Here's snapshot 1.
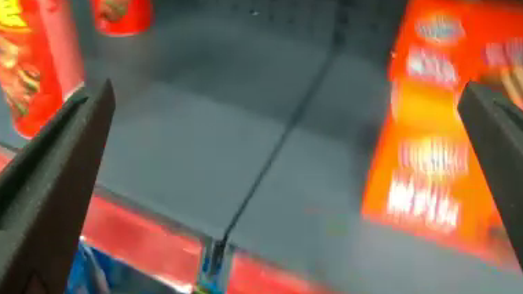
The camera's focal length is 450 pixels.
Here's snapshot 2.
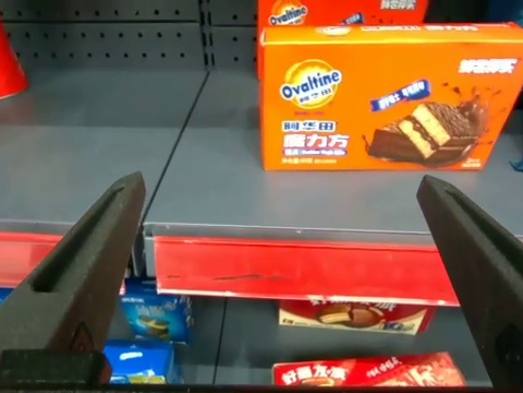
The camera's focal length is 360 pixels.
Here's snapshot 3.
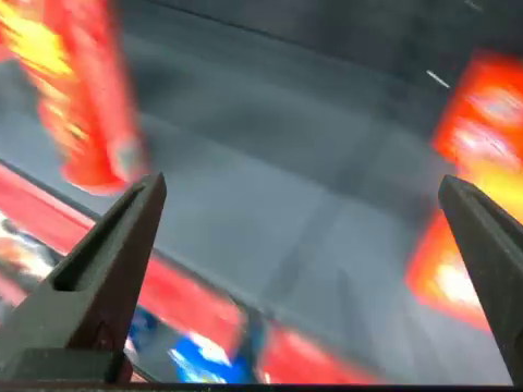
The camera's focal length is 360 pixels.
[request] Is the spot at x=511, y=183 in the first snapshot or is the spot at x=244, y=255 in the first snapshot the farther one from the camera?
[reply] spot at x=244, y=255 in the first snapshot
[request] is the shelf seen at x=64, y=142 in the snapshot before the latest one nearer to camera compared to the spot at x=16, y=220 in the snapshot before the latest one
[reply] No
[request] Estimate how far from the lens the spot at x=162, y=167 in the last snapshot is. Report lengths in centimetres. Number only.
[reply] 35.4
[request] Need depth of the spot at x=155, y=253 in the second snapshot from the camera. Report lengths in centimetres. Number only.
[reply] 24.8
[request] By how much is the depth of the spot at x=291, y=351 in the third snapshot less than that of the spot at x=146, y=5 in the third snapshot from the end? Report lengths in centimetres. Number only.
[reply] 28.3
